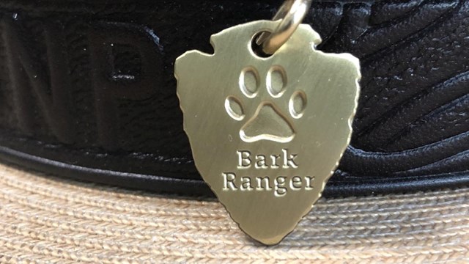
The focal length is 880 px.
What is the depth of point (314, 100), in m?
0.148
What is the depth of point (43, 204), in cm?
16.7
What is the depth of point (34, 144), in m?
0.175
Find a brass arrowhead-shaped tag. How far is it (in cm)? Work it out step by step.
Position in the image: (267, 124)
Opposite edges: (263, 20), (272, 243)
Size in the image = √((272 − 263)² + (243 − 20)²) = 223 px
True size ≈ 3.8 cm
Distance from the camera = focal length × true size / size in the image = 880 × 3.8 / 223 = 15.0 cm
